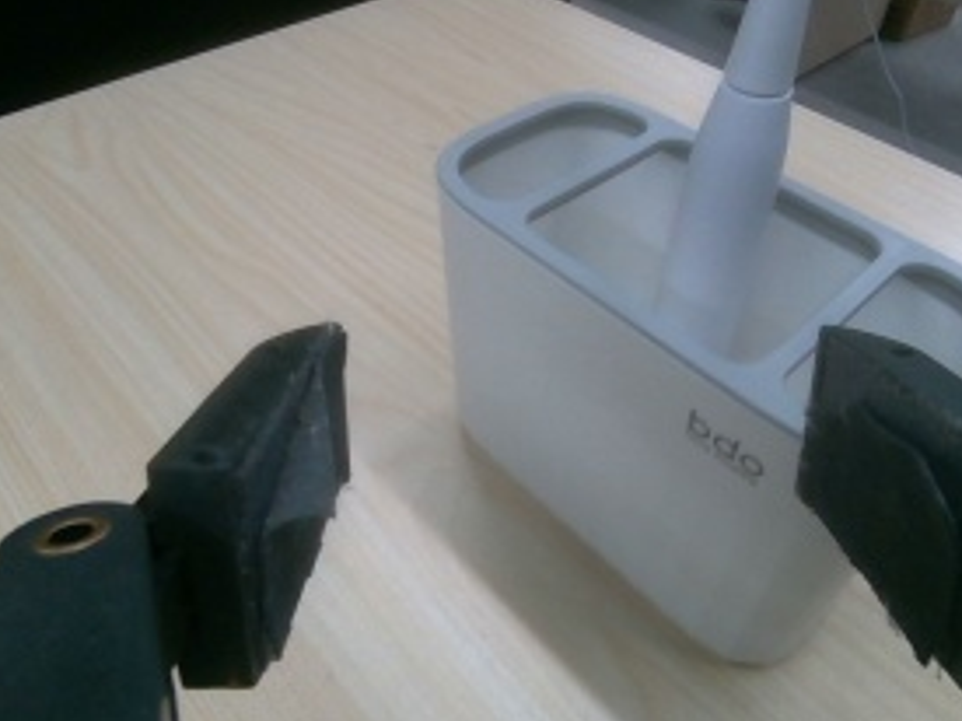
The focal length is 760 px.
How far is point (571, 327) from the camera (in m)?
0.192
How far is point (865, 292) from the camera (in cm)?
18.2
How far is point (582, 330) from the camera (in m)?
0.189
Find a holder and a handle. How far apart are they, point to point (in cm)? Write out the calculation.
Holder: pixel (606, 411), depth ≈ 20.0 cm
Handle: pixel (736, 166), depth ≈ 18.1 cm
Difference in the image plane ≈ 6.7 cm
Depth difference = 20.0 − 18.1 = 1.9 cm
Total distance = √(difference in the image plane² + depth difference²) = √(6.7² + 1.9²) = 7.0 cm
